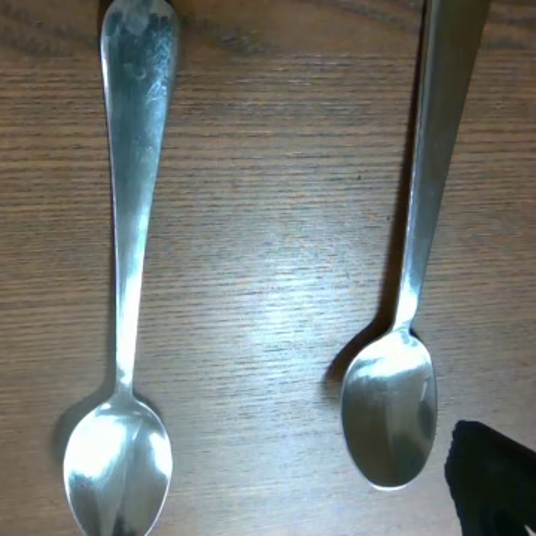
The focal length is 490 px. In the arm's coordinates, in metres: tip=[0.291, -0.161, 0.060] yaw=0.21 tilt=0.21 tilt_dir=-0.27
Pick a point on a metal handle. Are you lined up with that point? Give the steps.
Metal handle: at (142, 27)
Spot straight below the gripper: (172, 268)
Gap right in the image ≈ -0.005 m
Gap up in the image ≈ 0.069 m
Image right, in the arm's axes = (cos(yaw), sin(yaw)) = (cos(0.21), sin(0.21)) = (0.978, 0.208)
Image up, in the arm's axes = (-sin(yaw), cos(yaw)) = (-0.208, 0.978)
Move = gap right · image right + gap up · image up = -0.005 · (0.978, 0.208) + 0.069 · (-0.208, 0.978) = (-0.019, 0.066) m
New position = tip + move = (0.291, -0.161) + (-0.019, 0.066) = (0.272, -0.095) m
Distance to move = √((-0.019)² + 0.066²) = 0.069 m
Lined up (within 0.02 m)? 0.069 ≥ 0.02, so no
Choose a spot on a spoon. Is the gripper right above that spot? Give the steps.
Spoon: at (389, 392)
Spot straight below the gripper: (172, 268)
Gap right in the image ≈ 0.080 m
Gap up in the image ≈ -0.057 m
Image right, in the arm's axes = (cos(yaw), sin(yaw)) = (cos(0.21), sin(0.21)) = (0.978, 0.208)
Image up, in the arm's axes = (-sin(yaw), cos(yaw)) = (-0.208, 0.978)
Move = gap right · image right + gap up · image up = 0.080 · (0.978, 0.208) + (-0.057) · (-0.208, 0.978) = (0.090, -0.039) m
New position = tip + move = (0.291, -0.161) + (0.090, -0.039) = (0.381, -0.200) m
Distance to move = √(0.090² + (-0.039)²) = 0.098 m
Lined up (within 0.02 m)? 0.098 ≥ 0.02, so no
